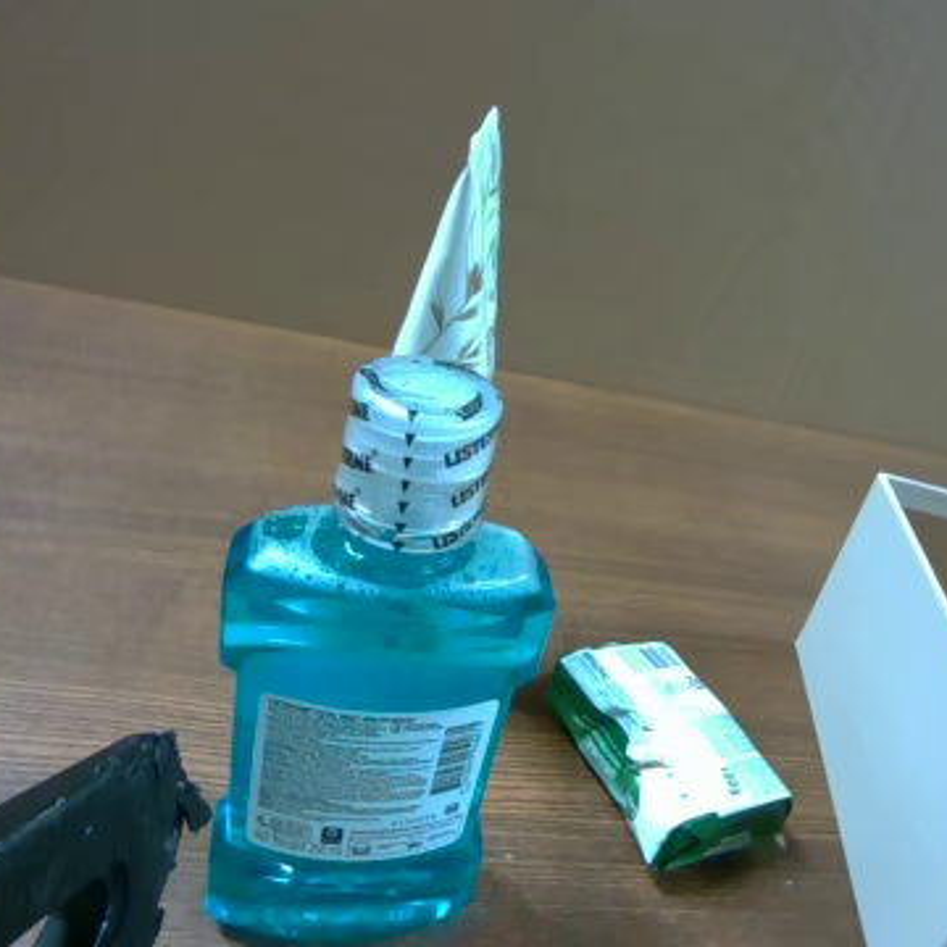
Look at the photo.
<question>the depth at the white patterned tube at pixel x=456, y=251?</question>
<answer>approximately 25.6 centimeters</answer>
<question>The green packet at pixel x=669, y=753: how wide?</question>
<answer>approximately 5.5 centimeters</answer>
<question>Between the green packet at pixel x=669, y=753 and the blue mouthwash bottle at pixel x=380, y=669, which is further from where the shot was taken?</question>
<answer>the green packet</answer>
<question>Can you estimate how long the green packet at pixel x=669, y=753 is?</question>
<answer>approximately 8.8 centimeters</answer>
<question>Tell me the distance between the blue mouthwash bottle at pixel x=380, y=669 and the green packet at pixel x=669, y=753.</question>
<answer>approximately 14.4 centimeters</answer>
